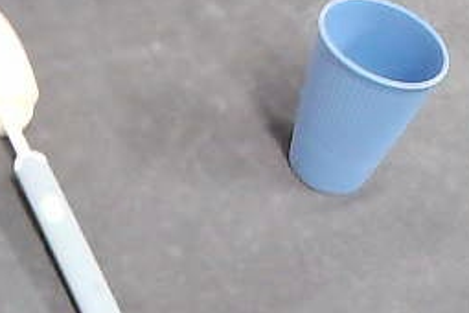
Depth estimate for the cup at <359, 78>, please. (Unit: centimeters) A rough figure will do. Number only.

48

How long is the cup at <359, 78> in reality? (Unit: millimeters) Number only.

122

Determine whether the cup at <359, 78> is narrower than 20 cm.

yes

